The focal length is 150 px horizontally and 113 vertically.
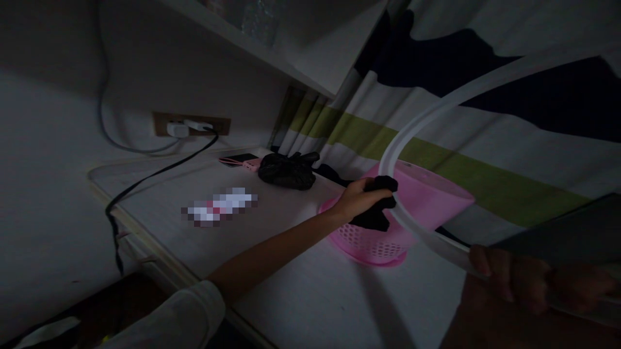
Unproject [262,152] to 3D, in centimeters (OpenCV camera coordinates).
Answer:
(-24.7, -13.8, 76.0)

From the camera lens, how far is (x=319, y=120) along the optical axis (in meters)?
0.63

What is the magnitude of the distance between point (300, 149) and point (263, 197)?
0.40m

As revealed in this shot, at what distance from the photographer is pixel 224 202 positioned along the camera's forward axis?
1.240 feet

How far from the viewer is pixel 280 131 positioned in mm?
805

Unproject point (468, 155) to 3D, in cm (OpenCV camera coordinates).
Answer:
(55.3, -8.4, 53.2)

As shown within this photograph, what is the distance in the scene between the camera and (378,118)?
1.931ft

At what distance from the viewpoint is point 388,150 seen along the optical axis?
265mm

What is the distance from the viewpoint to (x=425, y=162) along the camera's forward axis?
1.936ft

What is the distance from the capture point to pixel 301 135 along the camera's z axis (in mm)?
688

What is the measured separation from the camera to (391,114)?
0.55 m

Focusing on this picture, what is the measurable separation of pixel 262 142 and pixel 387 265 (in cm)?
74.2

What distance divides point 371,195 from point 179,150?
561 millimetres

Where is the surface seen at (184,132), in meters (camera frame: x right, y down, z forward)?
(-0.347, -0.149, 0.414)

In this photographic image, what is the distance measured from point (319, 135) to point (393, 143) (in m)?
0.48

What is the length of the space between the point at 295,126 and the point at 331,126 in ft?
0.57

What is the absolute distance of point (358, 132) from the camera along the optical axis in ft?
2.23

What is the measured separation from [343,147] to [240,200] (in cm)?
57.8
